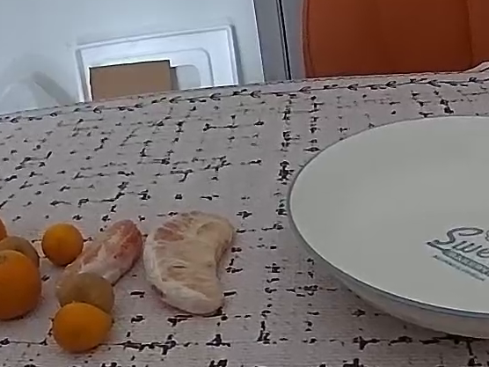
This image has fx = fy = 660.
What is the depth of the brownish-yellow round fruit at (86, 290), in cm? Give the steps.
Physical span ≈ 3.0 cm
Edges: (56, 286), (114, 295)
Span in the image = √((114 - 56)² + (295 - 286)²) = 59 px
Distance from the camera = focal length × physical span / span in the image = 660 × 3.0 / 59 = 33.6 cm
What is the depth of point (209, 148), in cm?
49.4
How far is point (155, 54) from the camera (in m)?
1.823
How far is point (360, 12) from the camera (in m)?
0.739
